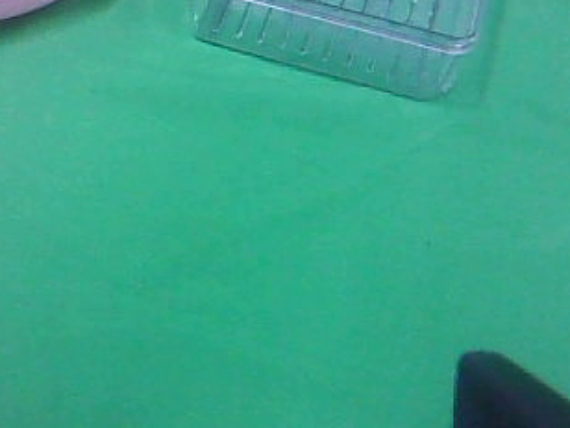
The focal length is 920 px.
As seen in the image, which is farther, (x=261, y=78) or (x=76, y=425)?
(x=261, y=78)

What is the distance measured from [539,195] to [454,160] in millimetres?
38

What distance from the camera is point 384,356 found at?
37.1 cm

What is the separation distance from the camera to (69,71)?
1.391ft

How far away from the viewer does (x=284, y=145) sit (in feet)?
1.364

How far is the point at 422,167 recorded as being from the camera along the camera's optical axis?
1.372 ft

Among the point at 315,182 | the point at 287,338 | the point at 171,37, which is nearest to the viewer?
the point at 287,338

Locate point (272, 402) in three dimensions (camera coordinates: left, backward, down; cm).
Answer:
(0.5, -35.6, 7.2)

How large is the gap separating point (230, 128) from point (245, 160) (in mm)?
18

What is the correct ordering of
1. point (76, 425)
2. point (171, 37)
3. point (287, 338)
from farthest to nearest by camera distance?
point (171, 37) > point (287, 338) > point (76, 425)

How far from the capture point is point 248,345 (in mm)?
367

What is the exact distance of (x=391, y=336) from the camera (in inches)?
14.80

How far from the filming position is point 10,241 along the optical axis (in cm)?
37.7

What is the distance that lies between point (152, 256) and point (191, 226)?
22 millimetres

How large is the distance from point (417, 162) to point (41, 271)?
0.171m

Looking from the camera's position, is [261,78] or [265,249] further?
[261,78]

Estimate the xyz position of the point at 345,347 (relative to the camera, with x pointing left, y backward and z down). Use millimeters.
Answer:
(-23, -371, 52)

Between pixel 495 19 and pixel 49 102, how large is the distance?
8.69 inches

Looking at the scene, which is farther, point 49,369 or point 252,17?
point 252,17

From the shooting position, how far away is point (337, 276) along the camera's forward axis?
0.386 metres

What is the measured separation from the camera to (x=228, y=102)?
1.393 feet

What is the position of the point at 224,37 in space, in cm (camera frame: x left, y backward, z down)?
(2.9, -44.1, -8.5)

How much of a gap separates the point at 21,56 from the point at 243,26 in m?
0.107
